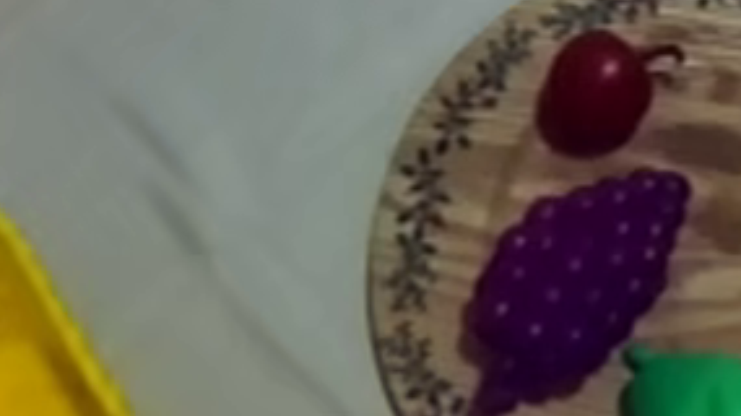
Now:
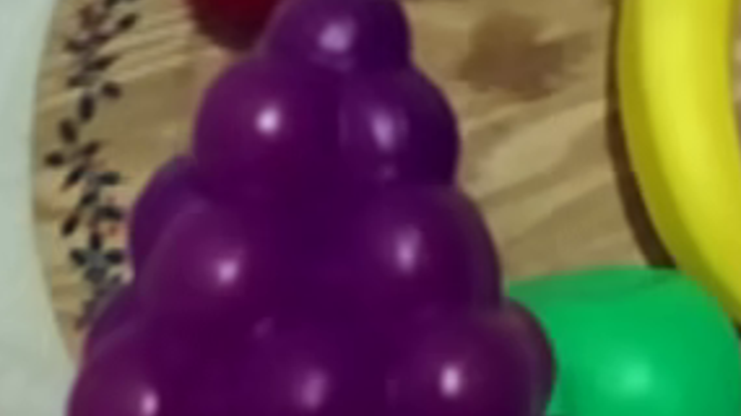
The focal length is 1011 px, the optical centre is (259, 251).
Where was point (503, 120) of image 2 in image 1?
[708, 259]
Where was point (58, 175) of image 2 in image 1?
[406, 181]
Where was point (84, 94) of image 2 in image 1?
[443, 137]
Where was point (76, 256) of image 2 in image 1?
[401, 238]
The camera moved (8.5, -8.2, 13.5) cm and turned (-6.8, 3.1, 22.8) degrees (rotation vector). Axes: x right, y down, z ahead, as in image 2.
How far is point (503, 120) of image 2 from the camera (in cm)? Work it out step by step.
Match in image 1: (708, 259)
Lens distortion: too large to triangulate
Estimated depth ≈ 30.1 cm
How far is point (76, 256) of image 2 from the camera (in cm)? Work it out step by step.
Match in image 1: (401, 238)
Lens distortion: small
Corrected for the turn = (401, 238) rotated by (6.8, -3.1, -22.8) degrees = (308, 77)
Shift in x = 308 - 76 = 232 px
Pixels from centre = 308 - 259 = 49 px
Depth = (focal length · move right - pixels from centre · move ahead) / shift = (1011 · 8.5 - 49 · 13.5) / 232 = (8593.5 - 661.5) / 232 = 7932 / 232 = 34.2 cm
